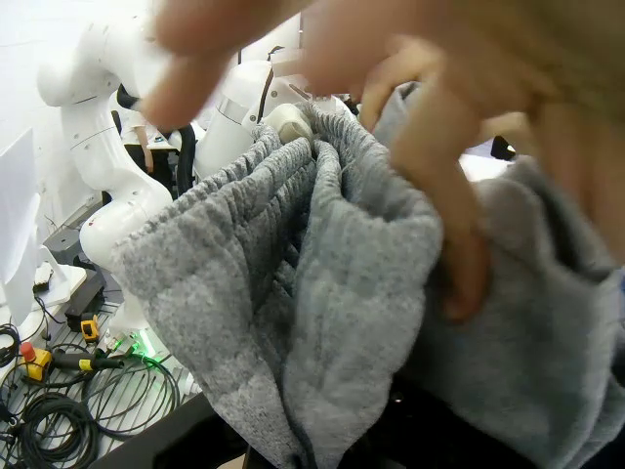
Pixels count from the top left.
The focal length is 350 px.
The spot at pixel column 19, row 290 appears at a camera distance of 60.4 cm.
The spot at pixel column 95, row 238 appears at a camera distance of 56.0 cm.
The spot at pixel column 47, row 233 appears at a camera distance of 237.6 cm.
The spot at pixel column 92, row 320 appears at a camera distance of 78.8 cm.
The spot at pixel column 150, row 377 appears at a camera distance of 71.3 cm.
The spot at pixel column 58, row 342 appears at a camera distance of 74.6 cm.
